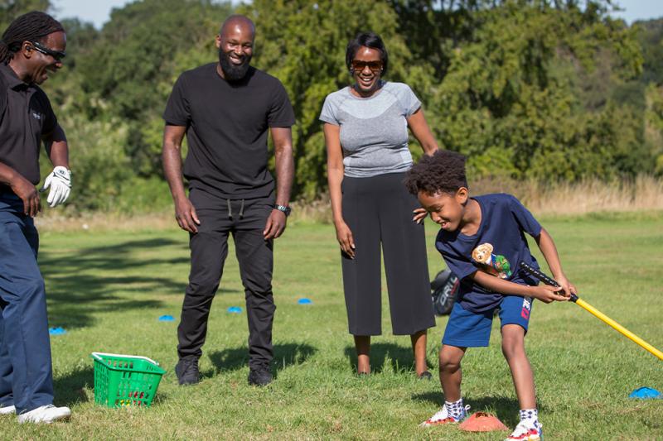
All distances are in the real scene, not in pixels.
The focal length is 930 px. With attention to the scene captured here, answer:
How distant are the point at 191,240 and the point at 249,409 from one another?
4.36ft

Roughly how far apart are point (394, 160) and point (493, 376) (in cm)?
157

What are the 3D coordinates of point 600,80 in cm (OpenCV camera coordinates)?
(1611, -839, 5597)

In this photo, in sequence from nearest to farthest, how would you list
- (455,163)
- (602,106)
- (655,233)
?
(455,163), (655,233), (602,106)

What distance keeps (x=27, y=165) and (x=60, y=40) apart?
70cm

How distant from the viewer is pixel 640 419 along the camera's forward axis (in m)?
4.83

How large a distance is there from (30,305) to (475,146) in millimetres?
27860

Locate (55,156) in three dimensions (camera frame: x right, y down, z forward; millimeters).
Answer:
(-1601, -370, 5414)

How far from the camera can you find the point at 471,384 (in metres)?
5.91

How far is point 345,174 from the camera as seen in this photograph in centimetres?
633

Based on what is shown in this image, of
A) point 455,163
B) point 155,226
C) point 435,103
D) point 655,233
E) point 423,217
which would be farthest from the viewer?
point 435,103

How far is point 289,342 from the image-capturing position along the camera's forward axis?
7840 mm

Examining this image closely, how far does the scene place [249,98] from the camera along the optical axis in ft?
19.7

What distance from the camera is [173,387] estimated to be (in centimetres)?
602

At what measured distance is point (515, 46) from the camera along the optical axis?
30938 millimetres

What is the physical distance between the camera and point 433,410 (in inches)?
206

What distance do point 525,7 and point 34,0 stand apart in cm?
1990

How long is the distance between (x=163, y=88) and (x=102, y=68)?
12.2 m

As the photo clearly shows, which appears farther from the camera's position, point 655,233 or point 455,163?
point 655,233

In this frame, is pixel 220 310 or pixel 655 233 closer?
pixel 220 310

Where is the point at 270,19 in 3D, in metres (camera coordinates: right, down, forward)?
(-1.99, -6.59, 30.58)

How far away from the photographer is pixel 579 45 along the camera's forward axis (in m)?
32.1

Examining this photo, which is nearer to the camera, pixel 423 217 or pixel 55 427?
pixel 55 427
